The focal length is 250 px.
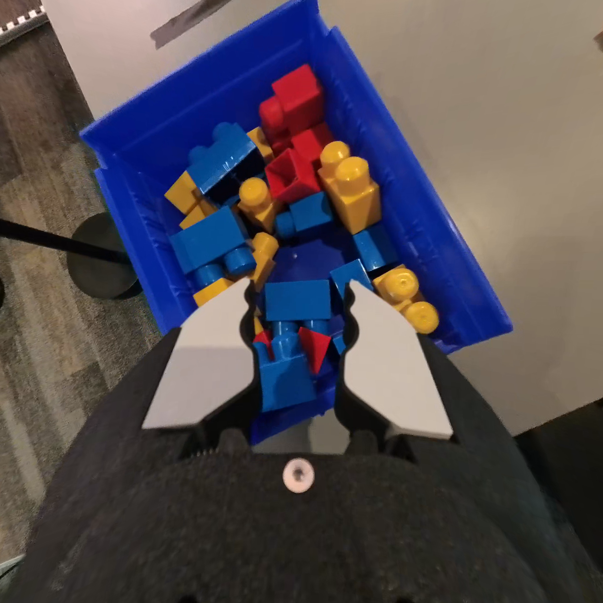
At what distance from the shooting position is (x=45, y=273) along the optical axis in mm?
1185

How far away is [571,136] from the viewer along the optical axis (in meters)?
0.25

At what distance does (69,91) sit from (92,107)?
142.6 cm

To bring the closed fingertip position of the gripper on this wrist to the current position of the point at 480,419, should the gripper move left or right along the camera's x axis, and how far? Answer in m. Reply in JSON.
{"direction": "right", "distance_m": 0.046}

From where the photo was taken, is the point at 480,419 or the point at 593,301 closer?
the point at 480,419

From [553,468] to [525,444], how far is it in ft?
0.10

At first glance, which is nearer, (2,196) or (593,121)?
(593,121)

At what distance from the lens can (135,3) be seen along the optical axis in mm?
323

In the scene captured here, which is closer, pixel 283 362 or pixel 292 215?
pixel 283 362

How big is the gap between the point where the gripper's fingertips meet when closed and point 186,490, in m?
0.11

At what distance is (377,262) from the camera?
9.30 inches

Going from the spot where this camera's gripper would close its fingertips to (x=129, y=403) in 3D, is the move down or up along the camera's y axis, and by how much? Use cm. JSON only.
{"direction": "down", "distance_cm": 3.6}

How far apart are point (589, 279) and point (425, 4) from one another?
33.9cm

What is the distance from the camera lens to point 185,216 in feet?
0.94

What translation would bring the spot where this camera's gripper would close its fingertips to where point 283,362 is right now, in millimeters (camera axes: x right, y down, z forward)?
(-15, 61, 68)

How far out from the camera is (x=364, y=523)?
0.04 m

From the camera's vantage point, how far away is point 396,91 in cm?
27.8

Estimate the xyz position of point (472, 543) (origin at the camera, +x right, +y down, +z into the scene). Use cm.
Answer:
(2.8, 4.0, 4.2)

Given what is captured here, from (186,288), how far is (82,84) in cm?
33.8

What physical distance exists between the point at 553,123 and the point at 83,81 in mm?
552

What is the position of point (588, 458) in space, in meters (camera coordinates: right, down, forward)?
(0.317, 0.173, 0.279)

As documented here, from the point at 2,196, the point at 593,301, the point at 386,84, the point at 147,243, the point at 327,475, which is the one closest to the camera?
the point at 327,475

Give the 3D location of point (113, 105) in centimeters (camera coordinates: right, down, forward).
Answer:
(-23.8, -24.9, 32.0)

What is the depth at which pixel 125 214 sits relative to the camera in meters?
0.20

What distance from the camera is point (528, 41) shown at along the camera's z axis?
0.26 meters

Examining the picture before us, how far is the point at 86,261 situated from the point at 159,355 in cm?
132.0

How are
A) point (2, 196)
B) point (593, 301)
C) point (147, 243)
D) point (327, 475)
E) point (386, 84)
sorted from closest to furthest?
1. point (327, 475)
2. point (147, 243)
3. point (593, 301)
4. point (386, 84)
5. point (2, 196)
